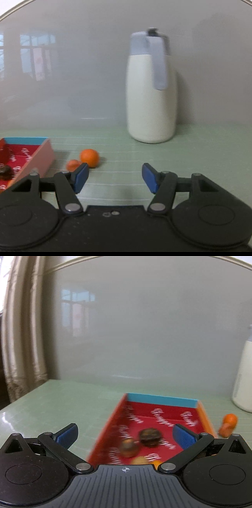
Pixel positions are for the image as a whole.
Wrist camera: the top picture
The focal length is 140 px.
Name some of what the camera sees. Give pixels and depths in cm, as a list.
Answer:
- white thermos jug (151, 97): 30.4 cm

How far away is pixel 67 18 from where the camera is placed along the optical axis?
346mm

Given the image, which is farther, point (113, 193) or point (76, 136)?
point (76, 136)

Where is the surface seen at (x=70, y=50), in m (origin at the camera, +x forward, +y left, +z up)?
(0.392, 0.173, 0.245)

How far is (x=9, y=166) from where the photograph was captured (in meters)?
0.23

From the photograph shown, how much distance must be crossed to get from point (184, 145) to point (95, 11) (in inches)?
18.38

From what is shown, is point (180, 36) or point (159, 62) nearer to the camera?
point (159, 62)

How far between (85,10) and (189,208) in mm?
518

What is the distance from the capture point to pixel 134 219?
49mm

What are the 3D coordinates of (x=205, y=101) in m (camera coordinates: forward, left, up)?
(0.426, -0.267, 0.083)

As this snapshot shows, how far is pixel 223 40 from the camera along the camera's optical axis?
337 mm

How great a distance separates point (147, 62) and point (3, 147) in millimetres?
415

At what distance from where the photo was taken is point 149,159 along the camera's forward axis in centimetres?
29.5

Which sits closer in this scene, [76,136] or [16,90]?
[76,136]

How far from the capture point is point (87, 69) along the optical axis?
1.366 ft

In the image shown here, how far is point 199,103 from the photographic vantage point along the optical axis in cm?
43.0

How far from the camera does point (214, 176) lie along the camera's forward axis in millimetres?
226

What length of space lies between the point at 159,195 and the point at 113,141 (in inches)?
12.20
